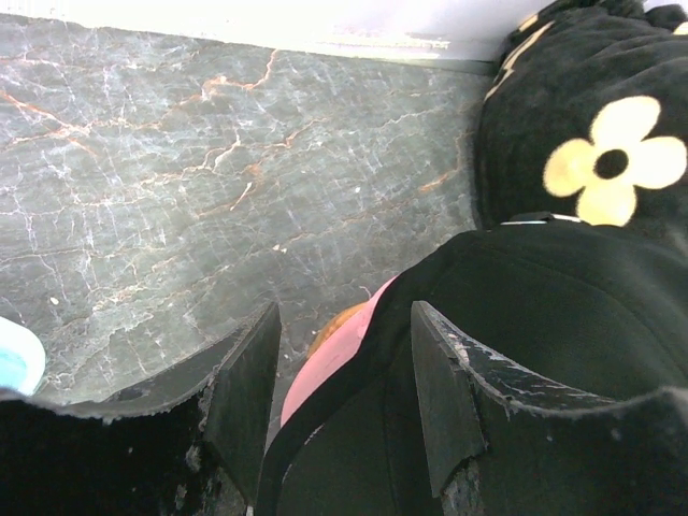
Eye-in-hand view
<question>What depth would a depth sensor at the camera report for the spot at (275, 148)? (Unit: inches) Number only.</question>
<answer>15.3</answer>
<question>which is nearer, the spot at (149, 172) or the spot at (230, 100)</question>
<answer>spot at (149, 172)</answer>
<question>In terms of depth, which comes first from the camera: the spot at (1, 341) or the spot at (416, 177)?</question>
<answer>spot at (1, 341)</answer>
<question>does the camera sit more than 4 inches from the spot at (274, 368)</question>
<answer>Yes.</answer>
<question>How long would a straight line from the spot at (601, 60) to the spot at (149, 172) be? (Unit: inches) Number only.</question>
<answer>16.2</answer>
